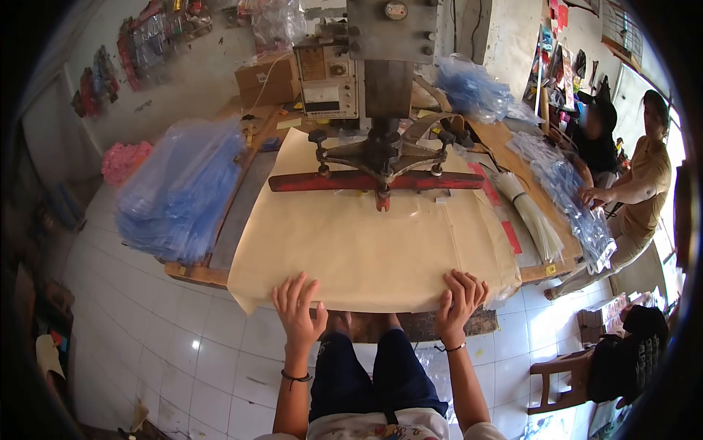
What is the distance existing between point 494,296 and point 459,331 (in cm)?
11.2

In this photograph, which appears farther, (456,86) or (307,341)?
(456,86)

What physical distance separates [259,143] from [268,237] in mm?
388

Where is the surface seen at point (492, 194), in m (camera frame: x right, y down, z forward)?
(0.377, -0.057, 0.493)

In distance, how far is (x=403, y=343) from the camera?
572 mm

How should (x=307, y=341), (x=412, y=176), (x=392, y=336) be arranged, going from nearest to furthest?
1. (x=307, y=341)
2. (x=412, y=176)
3. (x=392, y=336)

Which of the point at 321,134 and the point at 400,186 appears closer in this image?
the point at 321,134

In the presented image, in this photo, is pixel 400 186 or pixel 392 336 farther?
pixel 392 336

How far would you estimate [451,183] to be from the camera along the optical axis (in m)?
0.458

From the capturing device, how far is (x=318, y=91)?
0.533 metres

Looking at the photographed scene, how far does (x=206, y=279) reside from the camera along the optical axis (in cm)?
39.0

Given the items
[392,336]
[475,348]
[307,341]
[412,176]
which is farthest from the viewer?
[475,348]

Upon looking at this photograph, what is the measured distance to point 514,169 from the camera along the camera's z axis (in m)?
0.557

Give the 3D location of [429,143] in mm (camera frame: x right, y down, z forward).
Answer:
(250, -221, 627)

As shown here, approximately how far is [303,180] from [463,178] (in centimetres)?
35.7

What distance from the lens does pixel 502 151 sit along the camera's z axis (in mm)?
621

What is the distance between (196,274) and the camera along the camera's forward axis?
39.7 centimetres

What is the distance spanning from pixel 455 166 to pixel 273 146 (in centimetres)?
53.5

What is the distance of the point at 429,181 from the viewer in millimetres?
458

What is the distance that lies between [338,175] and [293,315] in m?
0.287

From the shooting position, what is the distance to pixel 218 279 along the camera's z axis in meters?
0.392

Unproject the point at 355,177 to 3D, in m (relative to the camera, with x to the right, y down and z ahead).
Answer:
(0.018, -0.079, 0.455)

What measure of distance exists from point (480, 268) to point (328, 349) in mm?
475
